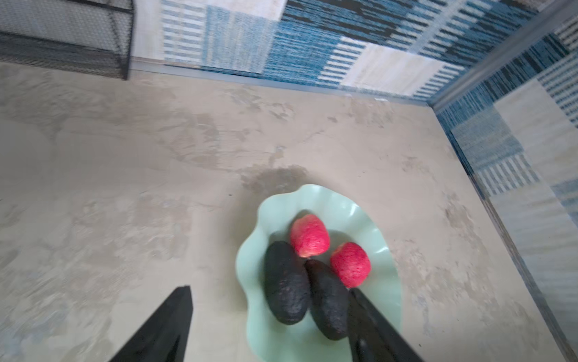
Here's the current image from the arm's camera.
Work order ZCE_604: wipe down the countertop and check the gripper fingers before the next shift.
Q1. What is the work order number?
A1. The work order number is ZCE_604.

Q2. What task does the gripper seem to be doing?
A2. Picking up or placing produce

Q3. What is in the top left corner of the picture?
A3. It is part of a black wire mesh object, perhaps a basket or tray.

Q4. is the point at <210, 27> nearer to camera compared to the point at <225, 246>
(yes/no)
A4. no

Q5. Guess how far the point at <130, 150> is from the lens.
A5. Depth: 317 mm.

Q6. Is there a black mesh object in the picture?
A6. Yes, there is.

